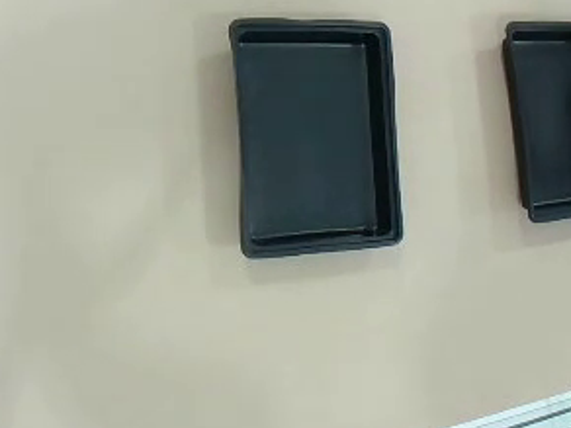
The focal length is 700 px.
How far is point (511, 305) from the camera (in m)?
0.667
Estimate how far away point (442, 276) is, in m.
0.640
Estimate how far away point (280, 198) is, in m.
0.583
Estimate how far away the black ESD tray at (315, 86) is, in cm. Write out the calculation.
True size ~ 19.0 cm
Edges: (311, 22), (322, 251)
Size in pixels = sqrt((322 - 311)**2 + (251 - 22)**2) = 229 px
Depth = focal length * true size / size in pixels = 700 * 19.0 / 229 = 58.1 cm
